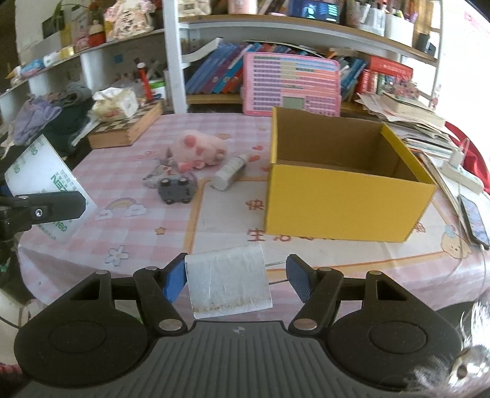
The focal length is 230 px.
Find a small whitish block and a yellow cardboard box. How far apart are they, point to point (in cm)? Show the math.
Small whitish block: pixel (228, 281), depth ≈ 12.0 cm
Yellow cardboard box: pixel (346, 205), depth ≈ 26.8 cm
Gap in the image plane ≈ 14.9 cm
Depth gap = 26.8 - 12.0 = 14.8 cm
Distance = √(gap in the image plane² + depth gap²) = √(14.9² + 14.8²) = 21.0 cm
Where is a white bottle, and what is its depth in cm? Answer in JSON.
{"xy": [230, 173], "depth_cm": 39.5}
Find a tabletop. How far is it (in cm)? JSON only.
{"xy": [129, 226], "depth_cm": 33.9}
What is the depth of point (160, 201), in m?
0.384
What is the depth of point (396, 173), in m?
0.335
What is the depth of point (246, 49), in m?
0.635
